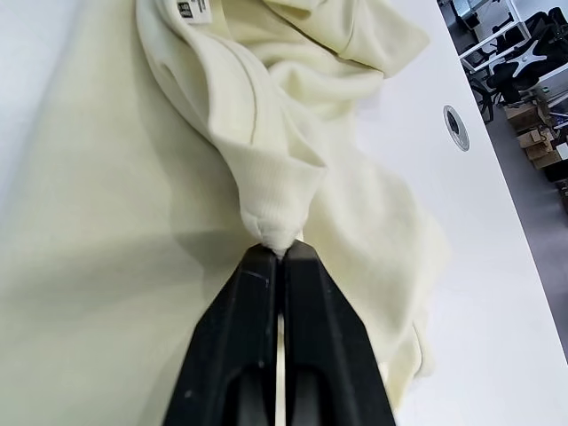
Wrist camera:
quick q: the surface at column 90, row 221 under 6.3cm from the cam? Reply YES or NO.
NO
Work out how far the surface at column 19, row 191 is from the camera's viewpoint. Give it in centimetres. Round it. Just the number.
7
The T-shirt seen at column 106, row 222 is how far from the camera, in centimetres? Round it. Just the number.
8
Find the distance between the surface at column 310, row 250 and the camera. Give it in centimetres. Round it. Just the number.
8
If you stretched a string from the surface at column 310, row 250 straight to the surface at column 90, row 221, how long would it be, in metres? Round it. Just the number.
0.07
